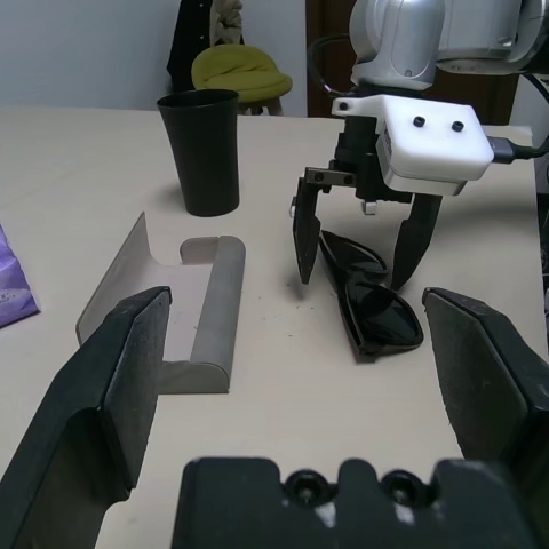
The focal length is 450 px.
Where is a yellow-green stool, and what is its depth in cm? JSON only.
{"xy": [244, 69], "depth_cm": 187.4}
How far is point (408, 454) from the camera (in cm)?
22.6
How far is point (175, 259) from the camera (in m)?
0.409
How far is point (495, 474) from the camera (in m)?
0.060
